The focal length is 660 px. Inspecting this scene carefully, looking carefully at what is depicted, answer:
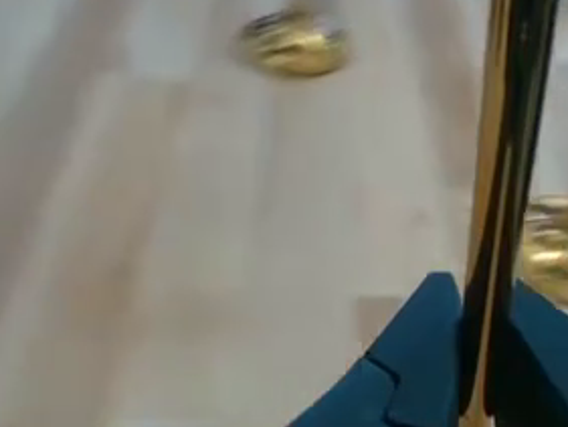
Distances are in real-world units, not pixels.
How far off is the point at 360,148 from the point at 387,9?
0.595 feet

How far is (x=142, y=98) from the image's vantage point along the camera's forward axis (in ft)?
1.289

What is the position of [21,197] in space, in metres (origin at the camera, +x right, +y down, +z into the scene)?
(-0.119, -0.008, 0.332)

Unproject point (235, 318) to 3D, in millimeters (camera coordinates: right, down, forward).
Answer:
(-19, 44, 287)

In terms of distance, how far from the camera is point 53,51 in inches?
16.49

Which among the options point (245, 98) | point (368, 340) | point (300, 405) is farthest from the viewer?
point (245, 98)

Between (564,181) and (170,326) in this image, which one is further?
(564,181)

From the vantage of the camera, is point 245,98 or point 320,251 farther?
point 245,98

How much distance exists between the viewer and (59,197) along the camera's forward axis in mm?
333

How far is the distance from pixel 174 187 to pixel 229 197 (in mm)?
27

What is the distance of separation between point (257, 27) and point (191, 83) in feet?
0.242

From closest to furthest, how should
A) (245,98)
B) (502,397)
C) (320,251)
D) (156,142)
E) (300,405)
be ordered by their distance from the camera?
1. (502,397)
2. (300,405)
3. (320,251)
4. (156,142)
5. (245,98)

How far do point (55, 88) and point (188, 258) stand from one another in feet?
0.485

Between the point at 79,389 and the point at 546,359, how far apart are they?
223mm

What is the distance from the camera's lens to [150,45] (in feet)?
1.419

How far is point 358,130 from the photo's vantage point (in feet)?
1.271

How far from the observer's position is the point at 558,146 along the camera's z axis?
39.1cm

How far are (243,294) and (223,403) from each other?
53mm

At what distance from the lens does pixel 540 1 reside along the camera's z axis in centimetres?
6.6

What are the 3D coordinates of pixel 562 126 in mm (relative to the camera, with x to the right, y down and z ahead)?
(184, -58, 408)

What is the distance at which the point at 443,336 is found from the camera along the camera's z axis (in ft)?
0.257

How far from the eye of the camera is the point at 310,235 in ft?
1.061
